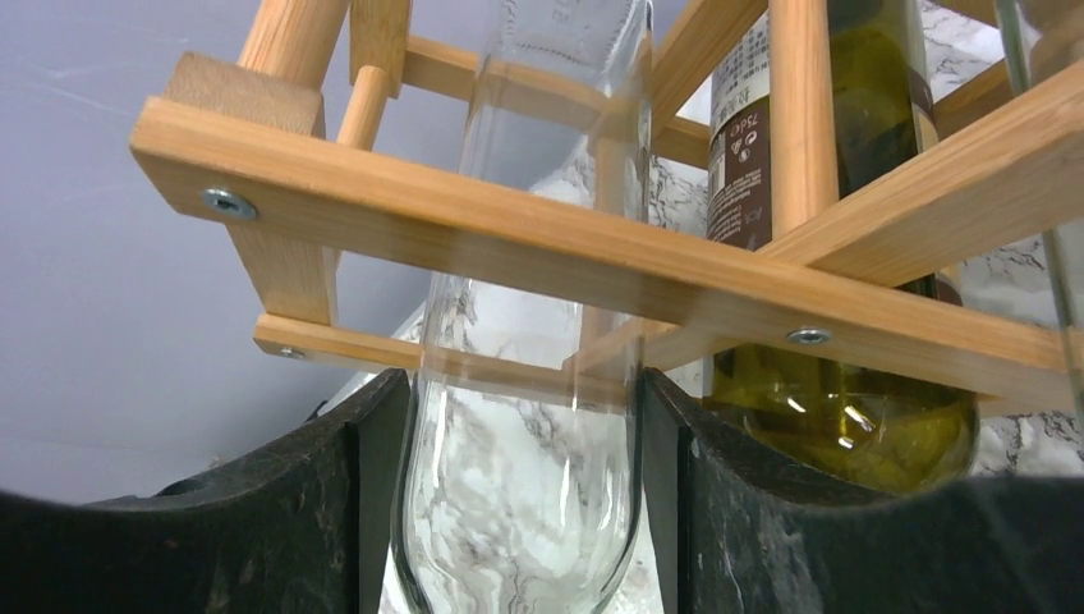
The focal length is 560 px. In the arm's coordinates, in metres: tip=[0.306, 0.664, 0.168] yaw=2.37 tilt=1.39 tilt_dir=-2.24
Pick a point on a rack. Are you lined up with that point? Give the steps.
Rack: pixel (317, 198)
Spot straight below the gripper: (525, 380)
Gap right in the image ≈ 0.011 m, ignoring height (the point only appears left of the landing spot because of the viewpoint)
Gap up in the image ≈ -0.002 m
Image right, in the arm's axes = (cos(yaw), sin(yaw)) = (cos(2.37), sin(2.37)) = (-0.717, 0.697)
Image up, in the arm's axes = (-sin(yaw), cos(yaw)) = (-0.697, -0.717)
Move = gap right × image right + gap up × image up = 0.011 × (-0.717, 0.697) + (-0.002) × (-0.697, -0.717) = (-0.006, 0.009) m
Goal = tip + move = (0.306, 0.664) + (-0.006, 0.009) = (0.300, 0.673) m
Length of the move = √((-0.006)² + 0.009²) = 0.011 m
Lined up (within 0.02 m)? 0.011 < 0.02, so yes
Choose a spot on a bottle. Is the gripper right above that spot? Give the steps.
Bottle: pixel (882, 427)
Spot straight below the gripper: (525, 380)
Gap right in the image ≈ 0.082 m
Gap up in the image ≈ -0.014 m
Image right, in the arm's axes = (cos(yaw), sin(yaw)) = (cos(2.37), sin(2.37)) = (-0.717, 0.697)
Image up, in the arm's axes = (-sin(yaw), cos(yaw)) = (-0.697, -0.717)
Move = gap right × image right + gap up × image up = 0.082 × (-0.717, 0.697) + (-0.014) × (-0.697, -0.717) = (-0.049, 0.067) m
Goal = tip + move = (0.306, 0.664) + (-0.049, 0.067) = (0.257, 0.731) m
Length of the move = √((-0.049)² + 0.067²) = 0.083 m
Lined up (within 0.02 m)? 0.083 ≥ 0.02, so no
